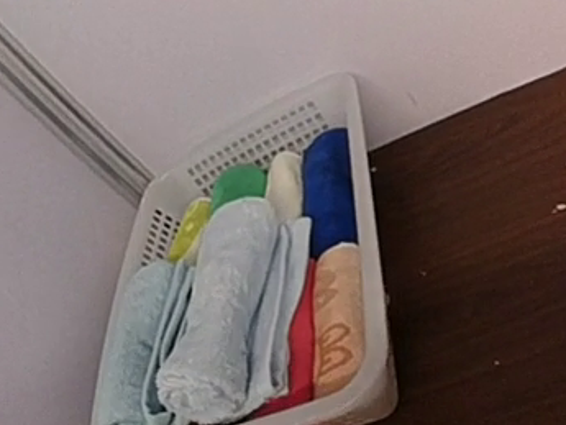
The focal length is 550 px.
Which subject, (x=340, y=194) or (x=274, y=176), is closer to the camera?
(x=340, y=194)

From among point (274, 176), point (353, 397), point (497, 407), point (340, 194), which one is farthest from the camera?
point (274, 176)

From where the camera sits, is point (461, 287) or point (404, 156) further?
point (404, 156)

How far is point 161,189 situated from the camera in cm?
61.1

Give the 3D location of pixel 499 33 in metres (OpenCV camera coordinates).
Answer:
(0.205, -0.179, 0.493)

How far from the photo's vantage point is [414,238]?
478 millimetres

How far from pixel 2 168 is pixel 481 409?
0.461m

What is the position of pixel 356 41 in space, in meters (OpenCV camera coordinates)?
(0.067, -0.165, 0.515)

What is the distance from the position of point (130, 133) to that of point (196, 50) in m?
0.132

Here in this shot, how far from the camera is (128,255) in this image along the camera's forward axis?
1.783 feet

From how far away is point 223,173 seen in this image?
0.592 metres

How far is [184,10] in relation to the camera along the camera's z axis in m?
0.502

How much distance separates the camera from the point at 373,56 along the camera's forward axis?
52.6 centimetres

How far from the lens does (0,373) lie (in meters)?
0.395

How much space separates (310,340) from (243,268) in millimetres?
71

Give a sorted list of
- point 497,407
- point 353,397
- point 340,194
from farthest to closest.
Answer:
point 340,194
point 497,407
point 353,397

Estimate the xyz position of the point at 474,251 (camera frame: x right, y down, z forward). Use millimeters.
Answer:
(155, 31, 428)

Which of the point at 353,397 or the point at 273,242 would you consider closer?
the point at 353,397

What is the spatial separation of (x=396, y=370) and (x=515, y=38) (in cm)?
34.0

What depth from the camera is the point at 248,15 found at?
503 mm

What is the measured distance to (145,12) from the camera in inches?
19.87

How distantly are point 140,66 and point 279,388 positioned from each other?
0.360 metres

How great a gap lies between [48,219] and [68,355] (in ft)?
0.436
